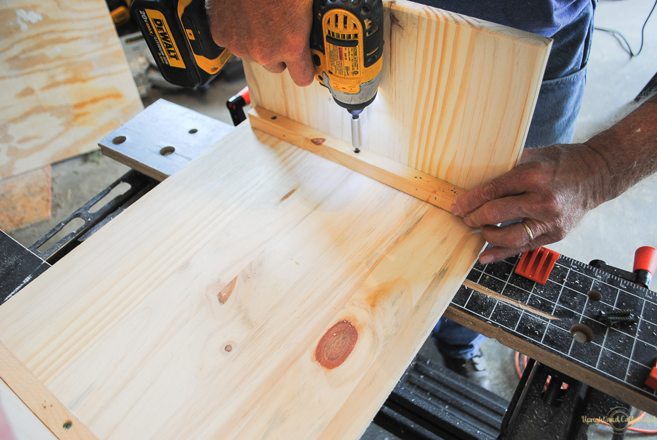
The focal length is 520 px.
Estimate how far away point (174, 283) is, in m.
0.518
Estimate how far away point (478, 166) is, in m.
0.548
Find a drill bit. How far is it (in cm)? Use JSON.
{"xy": [355, 129], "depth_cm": 59.3}
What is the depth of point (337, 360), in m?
0.461
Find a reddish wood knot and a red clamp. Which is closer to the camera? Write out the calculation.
Reddish wood knot: at (336, 344), depth ≈ 47.0 cm
Red clamp: at (537, 264), depth ≈ 57.5 cm
Compare the depths: 47.0 < 57.5
Closer: reddish wood knot
